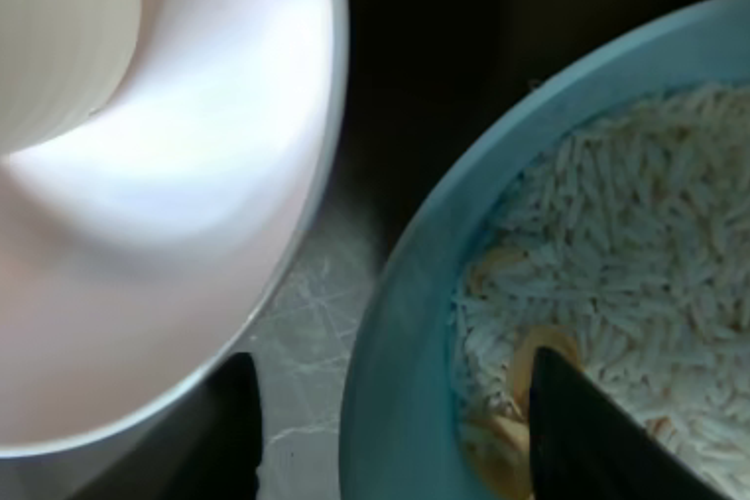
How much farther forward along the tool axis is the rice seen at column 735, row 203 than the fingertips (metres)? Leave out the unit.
0.022

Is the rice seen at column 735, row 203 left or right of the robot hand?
right

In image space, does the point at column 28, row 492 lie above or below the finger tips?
below

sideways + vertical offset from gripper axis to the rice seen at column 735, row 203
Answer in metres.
right: 0.058, up: 0.023

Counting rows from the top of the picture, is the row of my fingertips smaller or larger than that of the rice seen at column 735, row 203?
larger

